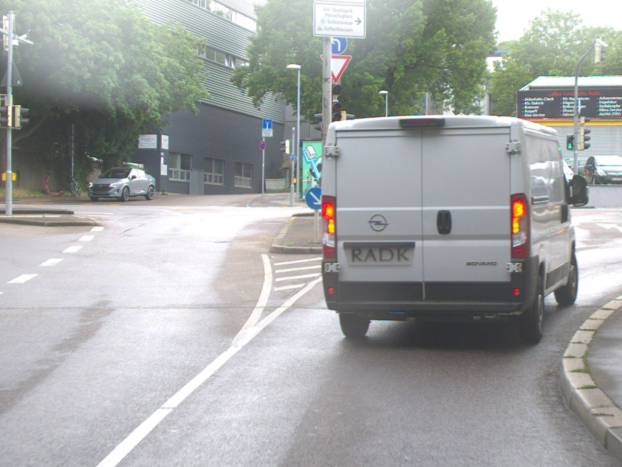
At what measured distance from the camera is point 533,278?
13.4m

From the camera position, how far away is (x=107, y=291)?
1990 cm

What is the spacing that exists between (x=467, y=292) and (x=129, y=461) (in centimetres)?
556

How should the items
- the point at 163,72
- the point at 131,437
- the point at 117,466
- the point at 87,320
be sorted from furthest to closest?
the point at 163,72, the point at 87,320, the point at 131,437, the point at 117,466

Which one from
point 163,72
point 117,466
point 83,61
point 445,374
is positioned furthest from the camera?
point 163,72

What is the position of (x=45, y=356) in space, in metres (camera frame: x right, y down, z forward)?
(-2.41, 1.11, 13.50)

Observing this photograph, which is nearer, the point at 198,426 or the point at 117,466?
the point at 117,466

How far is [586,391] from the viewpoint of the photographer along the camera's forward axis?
10716mm

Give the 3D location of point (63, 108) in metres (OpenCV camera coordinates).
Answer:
(-11.77, -5.91, 70.75)

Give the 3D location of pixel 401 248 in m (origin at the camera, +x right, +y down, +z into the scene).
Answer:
(0.84, 0.13, 13.69)

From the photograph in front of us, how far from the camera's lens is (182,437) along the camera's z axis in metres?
9.29

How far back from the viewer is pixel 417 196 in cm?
1364

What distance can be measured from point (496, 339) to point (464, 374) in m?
0.54

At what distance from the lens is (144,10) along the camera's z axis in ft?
229

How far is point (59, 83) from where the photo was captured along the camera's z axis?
6883 centimetres

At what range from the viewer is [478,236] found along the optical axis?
1353cm

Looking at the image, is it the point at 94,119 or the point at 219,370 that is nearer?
the point at 219,370

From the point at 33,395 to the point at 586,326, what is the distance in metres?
7.15

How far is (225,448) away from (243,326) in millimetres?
6909

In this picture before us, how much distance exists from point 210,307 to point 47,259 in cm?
815

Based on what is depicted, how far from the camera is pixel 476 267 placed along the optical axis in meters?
13.5

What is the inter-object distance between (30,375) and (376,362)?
10.3 feet

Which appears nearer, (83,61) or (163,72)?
(83,61)
